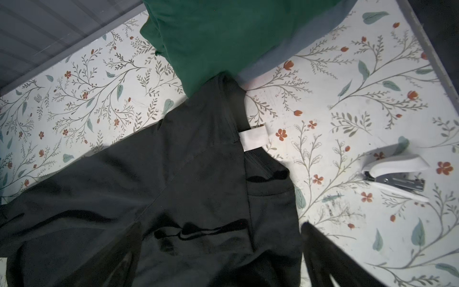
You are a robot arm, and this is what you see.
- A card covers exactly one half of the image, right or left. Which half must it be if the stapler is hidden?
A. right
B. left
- A
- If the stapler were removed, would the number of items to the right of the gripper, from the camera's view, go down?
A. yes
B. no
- A
